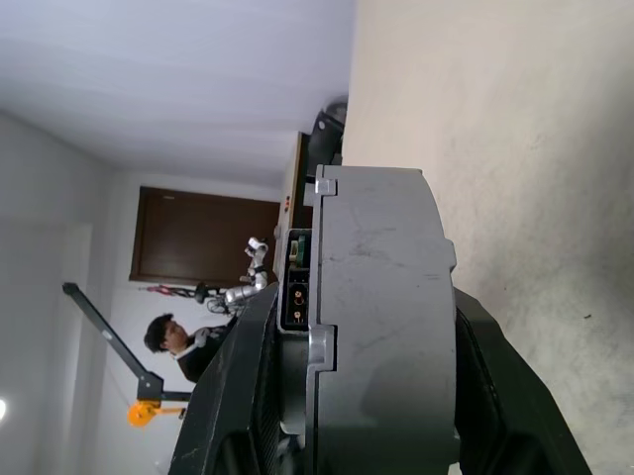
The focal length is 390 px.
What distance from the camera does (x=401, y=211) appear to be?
0.266 feet

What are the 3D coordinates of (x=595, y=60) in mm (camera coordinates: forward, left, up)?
(158, -116, 71)

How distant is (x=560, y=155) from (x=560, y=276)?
0.178 ft

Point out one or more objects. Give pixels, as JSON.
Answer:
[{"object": "dark brown door", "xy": [203, 238]}, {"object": "person", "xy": [173, 341]}]

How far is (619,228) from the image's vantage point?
0.438ft

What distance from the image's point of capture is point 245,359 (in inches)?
2.67

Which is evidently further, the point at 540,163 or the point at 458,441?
the point at 540,163

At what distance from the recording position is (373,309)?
70 mm

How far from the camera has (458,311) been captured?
8.2 cm

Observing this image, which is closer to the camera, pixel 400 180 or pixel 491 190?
pixel 400 180

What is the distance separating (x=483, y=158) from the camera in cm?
23.3

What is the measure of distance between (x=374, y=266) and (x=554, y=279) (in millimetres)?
125

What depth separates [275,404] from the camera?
0.075 metres

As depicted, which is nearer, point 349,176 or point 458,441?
point 458,441

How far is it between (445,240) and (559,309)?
11.2cm

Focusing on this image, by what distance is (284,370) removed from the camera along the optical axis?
78mm

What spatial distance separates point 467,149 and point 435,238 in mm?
203

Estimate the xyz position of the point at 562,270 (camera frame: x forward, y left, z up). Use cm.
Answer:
(15.7, -10.2, -1.4)
